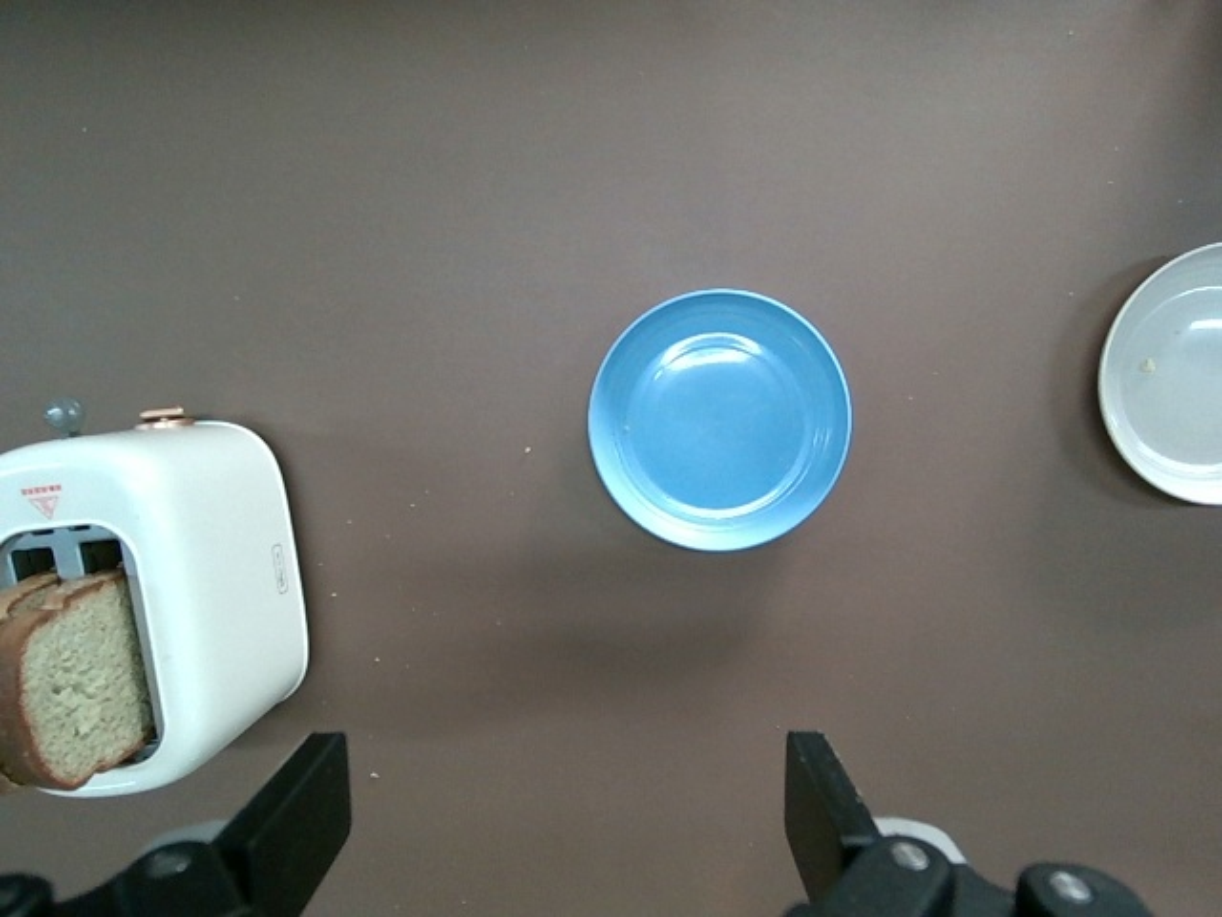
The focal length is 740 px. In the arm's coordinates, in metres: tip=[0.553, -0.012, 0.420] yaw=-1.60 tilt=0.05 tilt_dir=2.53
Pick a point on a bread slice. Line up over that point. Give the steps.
Bread slice: pixel (73, 688)
Going straight down, the gripper lands at: (620, 476)
Error right in the image ≈ -0.303 m
Error up in the image ≈ -0.086 m
Image right, in the arm's axes = (cos(yaw), sin(yaw)) = (cos(-1.60), sin(-1.60)) = (-0.029, -1.000)
Image up, in the arm's axes = (-sin(yaw), cos(yaw)) = (1.000, -0.029)
Move = error right × image right + error up × image up = -0.303 × (-0.029, -1.000) + (-0.086) × (1.000, -0.029) = (-0.077, 0.305) m
Goal = tip + move = (0.553, -0.012) + (-0.077, 0.305) = (0.476, 0.293) m
Length of the move = √((-0.077)² + 0.305²) = 0.315 m
Already lined up (within 0.02 m)? 0.315 ≥ 0.02, so no
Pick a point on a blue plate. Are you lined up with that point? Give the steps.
Blue plate: pixel (718, 402)
Going straight down, the gripper lands at: (620, 476)
Error right in the image ≈ 0.077 m
Error up in the image ≈ 0.055 m
Image right, in the arm's axes = (cos(yaw), sin(yaw)) = (cos(-1.60), sin(-1.60)) = (-0.029, -1.000)
Image up, in the arm's axes = (-sin(yaw), cos(yaw)) = (1.000, -0.029)
Move = error right × image right + error up × image up = 0.077 × (-0.029, -1.000) + 0.055 × (1.000, -0.029) = (0.053, -0.079) m
Goal = tip + move = (0.553, -0.012) + (0.053, -0.079) = (0.606, -0.091) m
Length of the move = √(0.053² + (-0.079)²) = 0.095 m
Lined up (within 0.02 m)? 0.095 ≥ 0.02, so no
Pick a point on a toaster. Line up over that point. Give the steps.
Toaster: pixel (176, 497)
Going straight down, the gripper lands at: (620, 476)
Error right in the image ≈ -0.269 m
Error up in the image ≈ 0.011 m, after correcting for the viewing angle (in raw pixels, the point is below the landing spot)
Image right, in the arm's axes = (cos(yaw), sin(yaw)) = (cos(-1.60), sin(-1.60)) = (-0.029, -1.000)
Image up, in the arm's axes = (-sin(yaw), cos(yaw)) = (1.000, -0.029)
Move = error right × image right + error up × image up = -0.269 × (-0.029, -1.000) + 0.011 × (1.000, -0.029) = (0.019, 0.269) m
Goal = tip + move = (0.553, -0.012) + (0.019, 0.269) = (0.572, 0.257) m
Length of the move = √(0.019² + 0.269²) = 0.270 m
Already lined up (within 0.02 m)? 0.270 ≥ 0.02, so no
